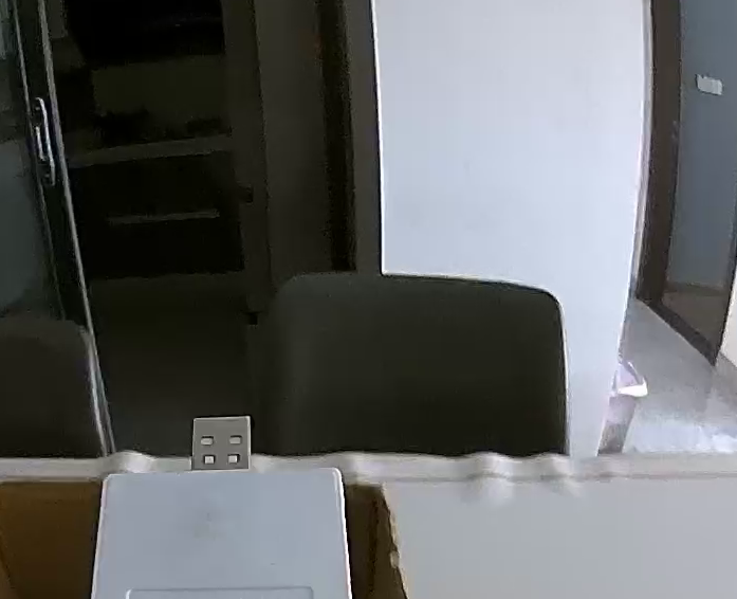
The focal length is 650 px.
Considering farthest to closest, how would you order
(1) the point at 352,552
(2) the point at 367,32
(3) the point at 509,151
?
(3) the point at 509,151 → (2) the point at 367,32 → (1) the point at 352,552

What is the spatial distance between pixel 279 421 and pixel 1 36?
46.38 inches

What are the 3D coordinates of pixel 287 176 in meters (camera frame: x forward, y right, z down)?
(1.564, -0.185, -0.302)

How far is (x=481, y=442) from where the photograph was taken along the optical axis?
30.36 inches

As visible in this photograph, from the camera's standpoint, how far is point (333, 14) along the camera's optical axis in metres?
1.335

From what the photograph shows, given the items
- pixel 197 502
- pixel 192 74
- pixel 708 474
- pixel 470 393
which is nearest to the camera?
pixel 197 502

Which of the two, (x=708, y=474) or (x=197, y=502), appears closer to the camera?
(x=197, y=502)

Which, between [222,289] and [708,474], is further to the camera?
[222,289]

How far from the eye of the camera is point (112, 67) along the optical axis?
2993mm

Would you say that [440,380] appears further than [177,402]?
No

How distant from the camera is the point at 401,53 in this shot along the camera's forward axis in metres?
1.282

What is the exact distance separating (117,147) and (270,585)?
3346mm

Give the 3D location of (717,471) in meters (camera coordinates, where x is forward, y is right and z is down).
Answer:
(0.625, 0.389, 0.154)

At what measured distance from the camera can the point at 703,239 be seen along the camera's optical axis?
3338 mm

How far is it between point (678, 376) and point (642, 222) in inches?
44.07

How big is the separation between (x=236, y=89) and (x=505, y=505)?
50.00 inches

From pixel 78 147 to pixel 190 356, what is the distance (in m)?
1.398

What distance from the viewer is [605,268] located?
1.487 metres

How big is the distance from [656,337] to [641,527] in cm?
281.3

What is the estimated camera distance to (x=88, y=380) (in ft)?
2.098

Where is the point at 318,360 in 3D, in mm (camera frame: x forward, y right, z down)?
(781, -60, 73)

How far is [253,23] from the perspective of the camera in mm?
1472

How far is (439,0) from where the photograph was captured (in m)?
1.253
